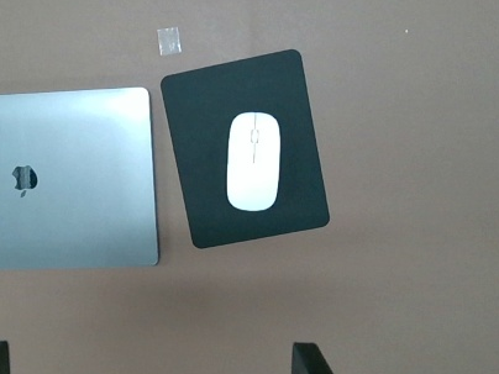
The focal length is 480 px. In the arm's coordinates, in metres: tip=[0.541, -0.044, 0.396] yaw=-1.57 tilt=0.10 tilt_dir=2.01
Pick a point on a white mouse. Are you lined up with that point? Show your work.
White mouse: pixel (253, 146)
Spot straight below the gripper: (204, 181)
Gap right in the picture ≈ 0.057 m
Gap up in the picture ≈ 0.040 m
Picture right, in the arm's axes = (cos(yaw), sin(yaw)) = (cos(-1.57), sin(-1.57)) = (0.001, -1.000)
Picture up, in the arm's axes = (-sin(yaw), cos(yaw)) = (1.000, 0.001)
Move = gap right × picture right + gap up × picture up = 0.057 × (0.001, -1.000) + 0.040 × (1.000, 0.001) = (0.040, -0.057) m
Target = tip + move = (0.541, -0.044) + (0.040, -0.057) = (0.581, -0.101) m
Distance to move = √(0.040² + (-0.057)²) = 0.070 m
Lined up (within 0.02 m)? 0.070 ≥ 0.02, so no
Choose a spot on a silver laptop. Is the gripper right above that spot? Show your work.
Silver laptop: pixel (27, 180)
Spot straight below the gripper: (204, 181)
Gap right in the picture ≈ -0.209 m
Gap up in the picture ≈ 0.002 m
Picture right, in the arm's axes = (cos(yaw), sin(yaw)) = (cos(-1.57), sin(-1.57)) = (0.001, -1.000)
Picture up, in the arm's axes = (-sin(yaw), cos(yaw)) = (1.000, 0.001)
Move = gap right × picture right + gap up × picture up = -0.209 × (0.001, -1.000) + 0.002 × (1.000, 0.001) = (0.002, 0.209) m
Target = tip + move = (0.541, -0.044) + (0.002, 0.209) = (0.543, 0.165) m
Distance to move = √(0.002² + 0.209²) = 0.209 m
Lined up (within 0.02 m)? 0.209 ≥ 0.02, so no
